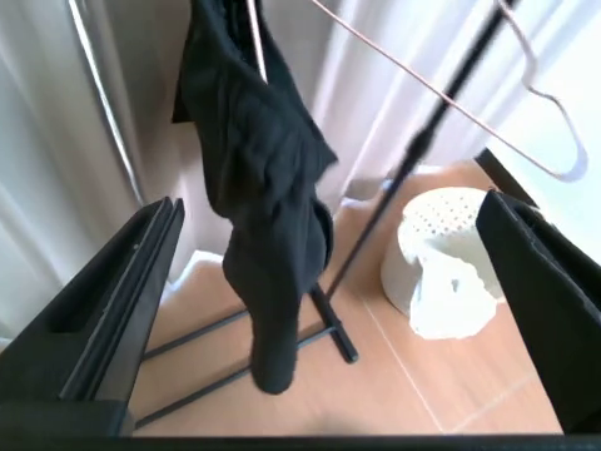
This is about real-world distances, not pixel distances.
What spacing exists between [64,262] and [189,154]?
14.49 inches

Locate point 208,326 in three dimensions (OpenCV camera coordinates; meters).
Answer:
(-0.285, 0.312, 1.264)

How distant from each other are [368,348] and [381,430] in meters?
0.239

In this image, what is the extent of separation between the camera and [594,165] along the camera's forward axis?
1.397m

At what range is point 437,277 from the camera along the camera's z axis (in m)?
1.084

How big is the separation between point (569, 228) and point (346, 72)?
3.792 ft

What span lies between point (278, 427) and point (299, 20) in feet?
3.402

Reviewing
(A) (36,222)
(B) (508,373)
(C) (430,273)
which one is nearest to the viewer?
(A) (36,222)

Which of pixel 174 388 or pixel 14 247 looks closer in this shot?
pixel 14 247

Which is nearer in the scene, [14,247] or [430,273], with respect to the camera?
[14,247]

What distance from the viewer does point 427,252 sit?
113.6 centimetres

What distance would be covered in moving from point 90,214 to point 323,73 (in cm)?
57.8

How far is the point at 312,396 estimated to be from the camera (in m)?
1.217

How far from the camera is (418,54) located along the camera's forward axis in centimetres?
96.6

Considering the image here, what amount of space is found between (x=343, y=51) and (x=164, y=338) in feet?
3.116

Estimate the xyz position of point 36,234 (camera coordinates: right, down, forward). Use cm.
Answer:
(-51.0, 1.8, 78.4)

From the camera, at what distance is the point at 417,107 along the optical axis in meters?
1.160

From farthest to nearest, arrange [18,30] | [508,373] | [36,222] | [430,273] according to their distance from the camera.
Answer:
1. [508,373]
2. [430,273]
3. [36,222]
4. [18,30]

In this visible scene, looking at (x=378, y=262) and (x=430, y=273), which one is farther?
(x=378, y=262)

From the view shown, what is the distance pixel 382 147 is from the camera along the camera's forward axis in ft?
4.227

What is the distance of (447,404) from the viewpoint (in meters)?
1.262

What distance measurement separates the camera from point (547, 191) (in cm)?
157.5

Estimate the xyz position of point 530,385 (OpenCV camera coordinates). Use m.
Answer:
(0.755, 0.525, 1.330)
